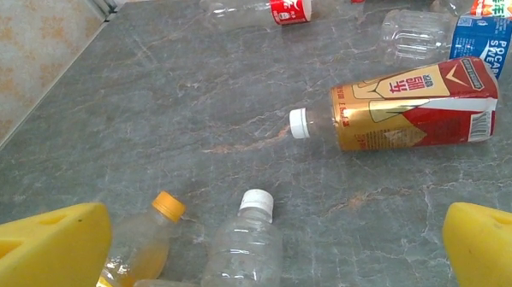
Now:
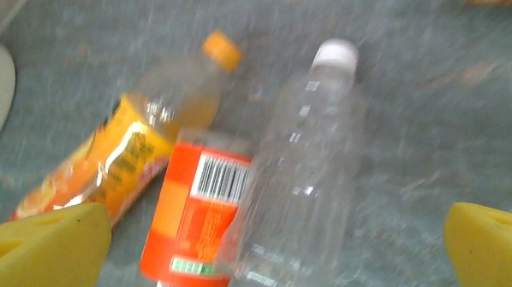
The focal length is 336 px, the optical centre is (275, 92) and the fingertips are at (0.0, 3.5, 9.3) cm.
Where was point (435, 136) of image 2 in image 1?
[335, 254]
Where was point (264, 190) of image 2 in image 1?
out of view
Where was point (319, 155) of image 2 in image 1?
[247, 285]
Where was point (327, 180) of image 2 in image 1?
out of view
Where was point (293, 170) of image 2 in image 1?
out of view
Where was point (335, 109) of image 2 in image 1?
[258, 245]
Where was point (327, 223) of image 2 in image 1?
out of view
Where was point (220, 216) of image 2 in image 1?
out of view
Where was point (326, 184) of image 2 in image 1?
out of view
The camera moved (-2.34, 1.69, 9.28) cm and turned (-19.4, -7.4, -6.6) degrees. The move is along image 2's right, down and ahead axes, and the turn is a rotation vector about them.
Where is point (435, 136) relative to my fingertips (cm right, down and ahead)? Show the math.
In image 1: (335, 254)
Lens distortion: small
Corrected for the turn = (335, 254) rotated by (19.4, 7.4, 6.6) degrees = (361, 139)
Shift in x = 361 − 435 = -74 px
Pixels from centre = 361 − 275 = 86 px
Depth = (focal length × move right − pixels from centre × move ahead) ÷ shift = (336 × (-2.34) − 86 × 9.28) ÷ (-74) = (-786.24 − 798.08) ÷ (-74) = -1584.32 ÷ (-74) = 21.4 cm
Right of the camera = (x − centre x) × depth ÷ focal length = (435 − 275) × 21.4 ÷ 336 = 10.2 cm
Down from the camera = (y − centre y) × depth ÷ focal length = (136 − 92) × 21.4 ÷ 336 = 2.8 cm
From the fingertips = (right, down, depth) − fingertips = (10.2, 2.8, 21.4) − (0.0, 3.5, 9.3) = (10.2, -0.7, 12.1) cm
Between the fingers? no
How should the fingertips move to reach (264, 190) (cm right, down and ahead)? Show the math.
In image 1: out of view, so can't triangulate
Estimated depth ≈ 17.8 cm
Right of the camera = (x − centre x) × depth ÷ focal length = (264 − 275) × 17.8 ÷ 336 = -0.6 cm
Down from the camera = (y − centre y) × depth ÷ focal length = (190 − 92) × 17.8 ÷ 336 = 5.2 cm
From the fingertips = (right, down, depth) − fingertips = (-0.6, 5.2, 17.8) − (0.0, 3.5, 9.3) = (-0.6, 1.7, 8.5) cm
Between the fingers? no
